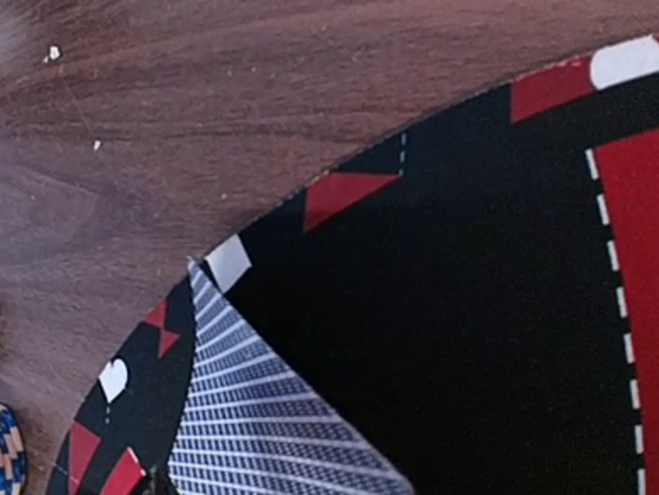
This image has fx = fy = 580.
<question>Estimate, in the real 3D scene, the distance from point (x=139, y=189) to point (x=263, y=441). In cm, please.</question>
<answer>About 8.3 cm, straight-line.</answer>
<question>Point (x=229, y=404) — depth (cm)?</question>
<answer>Somewhere near 12.2 cm.</answer>
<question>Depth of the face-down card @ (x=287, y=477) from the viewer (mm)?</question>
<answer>Estimated at 106 mm.</answer>
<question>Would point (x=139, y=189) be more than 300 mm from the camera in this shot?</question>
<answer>No</answer>
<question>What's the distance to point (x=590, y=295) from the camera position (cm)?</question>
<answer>Maybe 8.8 cm.</answer>
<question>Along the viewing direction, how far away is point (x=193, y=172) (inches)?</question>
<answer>Maybe 5.7 in.</answer>
